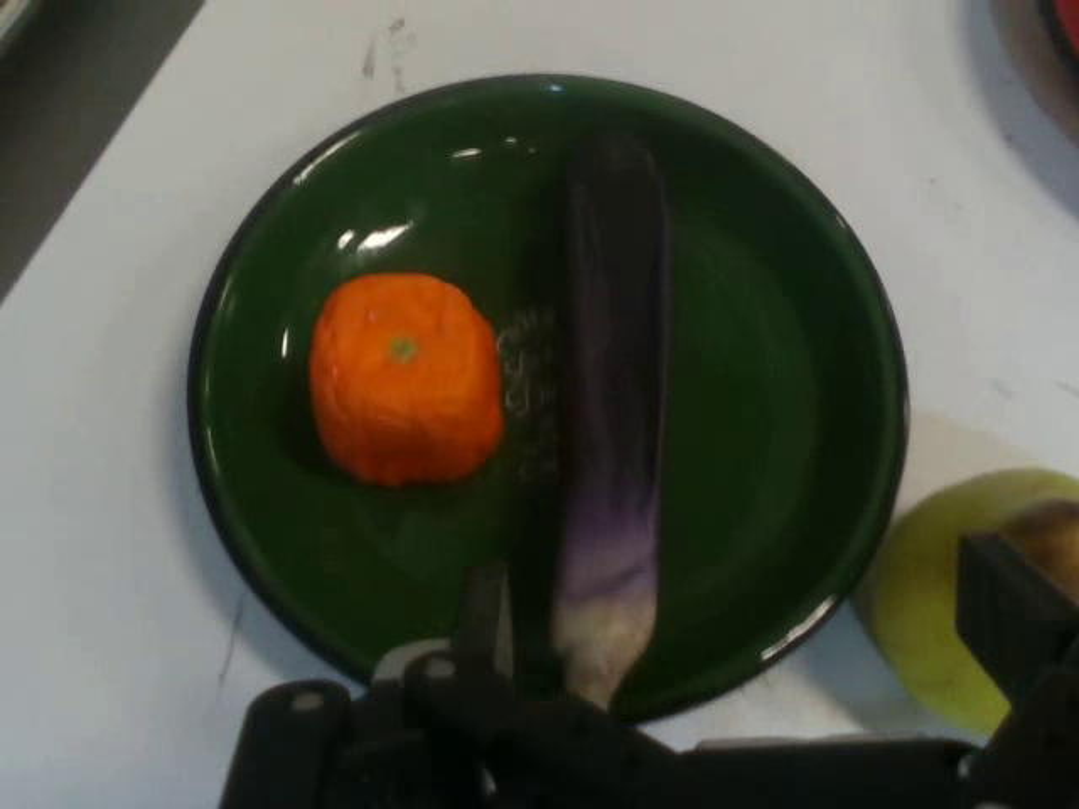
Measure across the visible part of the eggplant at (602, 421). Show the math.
True span: about 3.1 cm
Edge pixels: (563, 420), (664, 424)
Span in pixels = sqrt((664 - 563)^2 + (424 - 420)^2) = 101 px
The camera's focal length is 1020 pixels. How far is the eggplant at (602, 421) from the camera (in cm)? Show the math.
Distance = focal length * true span / span in pixels = 1020 * 3.1 / 101 = 31.3 cm
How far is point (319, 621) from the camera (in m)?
0.281
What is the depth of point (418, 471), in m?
0.314
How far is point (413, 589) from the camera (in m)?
0.312
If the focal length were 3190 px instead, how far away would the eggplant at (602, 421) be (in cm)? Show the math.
Distance = focal length * true span / span in pixels = 3190 * 3.1 / 101 = 97.9 cm
